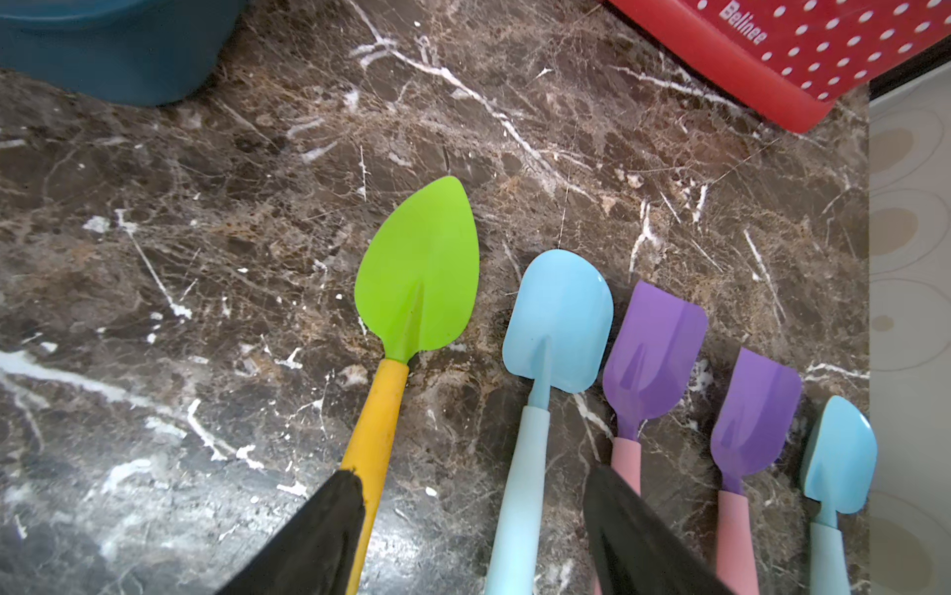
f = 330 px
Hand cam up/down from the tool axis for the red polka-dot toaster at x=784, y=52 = up
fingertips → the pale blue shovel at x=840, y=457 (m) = 0.361
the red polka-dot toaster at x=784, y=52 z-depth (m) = 0.275
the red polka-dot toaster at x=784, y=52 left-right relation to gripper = right
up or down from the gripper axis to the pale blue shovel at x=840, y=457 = down
